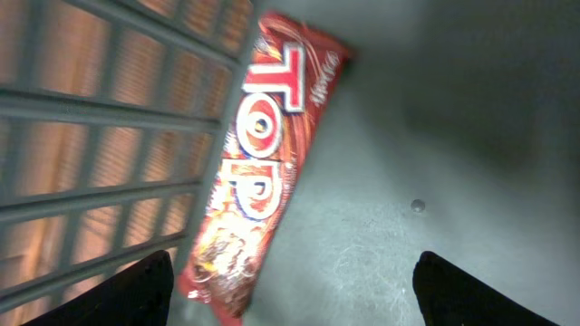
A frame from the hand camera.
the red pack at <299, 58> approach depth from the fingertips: 90 mm
